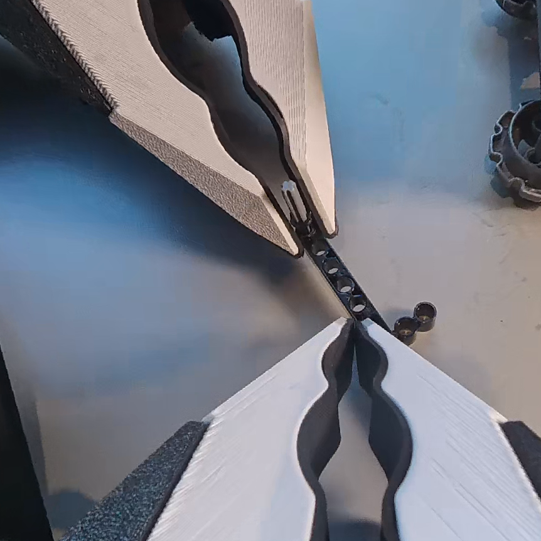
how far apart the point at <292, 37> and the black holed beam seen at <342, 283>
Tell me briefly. 7.0 cm or so.
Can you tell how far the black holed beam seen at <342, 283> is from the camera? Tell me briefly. 16.4 cm.
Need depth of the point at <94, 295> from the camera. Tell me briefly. Around 20.1 cm.
